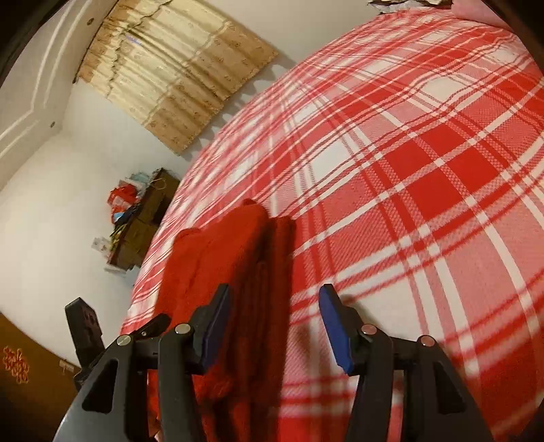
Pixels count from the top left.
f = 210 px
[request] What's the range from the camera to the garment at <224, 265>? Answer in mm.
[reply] approx. 163 mm
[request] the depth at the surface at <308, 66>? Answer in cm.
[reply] approx. 59.1 cm
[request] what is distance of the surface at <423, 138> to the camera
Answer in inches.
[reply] approx. 4.9 in
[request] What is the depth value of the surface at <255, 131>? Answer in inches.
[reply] approx. 19.4 in
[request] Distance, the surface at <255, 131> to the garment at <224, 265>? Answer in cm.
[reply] approx. 44.0 cm
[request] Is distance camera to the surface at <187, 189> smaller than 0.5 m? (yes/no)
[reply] no
